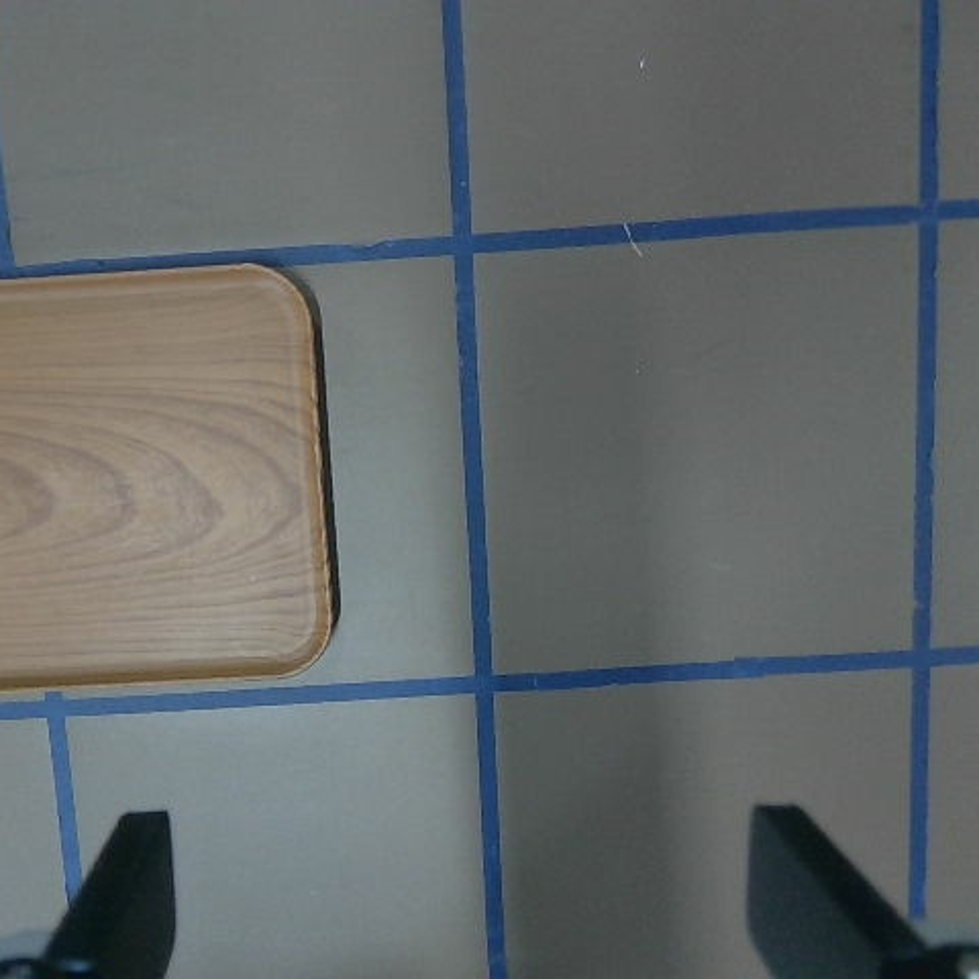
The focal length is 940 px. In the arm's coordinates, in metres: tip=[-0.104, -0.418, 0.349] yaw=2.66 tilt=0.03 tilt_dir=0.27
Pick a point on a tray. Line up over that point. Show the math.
Tray: at (33, 480)
Spot straight below the gripper: (418, 516)
Gap right in the picture ≈ -0.207 m
Gap up in the picture ≈ 0.021 m
Picture right, in the arm's axes = (cos(yaw), sin(yaw)) = (cos(2.66), sin(2.66)) = (-0.886, 0.463)
Picture up, in the arm's axes = (-sin(yaw), cos(yaw)) = (-0.463, -0.886)
Move = gap right × picture right + gap up × picture up = -0.207 × (-0.886, 0.463) + 0.021 × (-0.463, -0.886) = (0.174, -0.114) m
Target = tip + move = (-0.104, -0.418) + (0.174, -0.114) = (0.070, -0.532) m
Length of the move = √(0.174² + (-0.114)²) = 0.208 m
Lined up before the move (within 0.02 m)? 0.208 ≥ 0.02, so no
